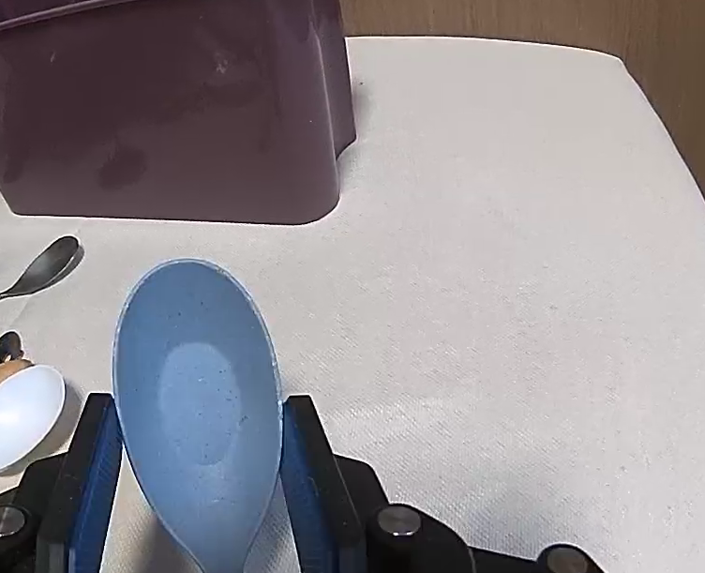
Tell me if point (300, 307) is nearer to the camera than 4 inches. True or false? false
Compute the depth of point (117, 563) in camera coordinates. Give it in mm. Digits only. 135
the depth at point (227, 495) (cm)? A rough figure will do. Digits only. 11
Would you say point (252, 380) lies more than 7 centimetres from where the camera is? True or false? true
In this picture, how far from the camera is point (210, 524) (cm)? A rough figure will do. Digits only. 11
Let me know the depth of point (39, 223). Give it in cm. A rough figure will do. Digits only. 25
